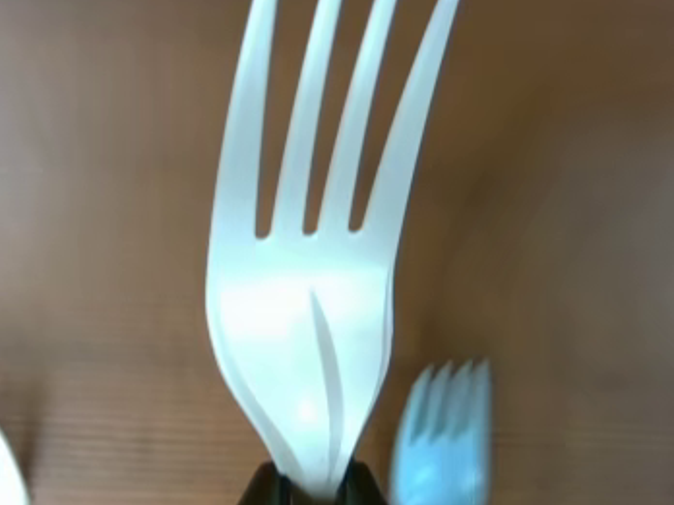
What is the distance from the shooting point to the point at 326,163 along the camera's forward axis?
0.532 feet

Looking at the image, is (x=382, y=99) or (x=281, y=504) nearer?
(x=281, y=504)

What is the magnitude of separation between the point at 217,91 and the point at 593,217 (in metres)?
0.11

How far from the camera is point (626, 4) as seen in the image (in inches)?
6.67

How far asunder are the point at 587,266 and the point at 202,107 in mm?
113

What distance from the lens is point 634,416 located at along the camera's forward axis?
0.18m

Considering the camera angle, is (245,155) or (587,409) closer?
(245,155)

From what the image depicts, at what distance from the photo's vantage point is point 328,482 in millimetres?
91

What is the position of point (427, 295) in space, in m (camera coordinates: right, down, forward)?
(0.024, 0.012, 0.171)

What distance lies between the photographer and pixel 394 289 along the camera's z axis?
170 mm

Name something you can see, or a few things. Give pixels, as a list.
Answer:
- white fork [318,289]

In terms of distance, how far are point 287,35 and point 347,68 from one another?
0.02 meters

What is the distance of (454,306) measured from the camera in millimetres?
173

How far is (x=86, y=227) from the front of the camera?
157 millimetres

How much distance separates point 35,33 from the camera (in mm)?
150

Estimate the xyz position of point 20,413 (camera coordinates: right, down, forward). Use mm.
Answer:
(-83, 42, 160)

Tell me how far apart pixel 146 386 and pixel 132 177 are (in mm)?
55
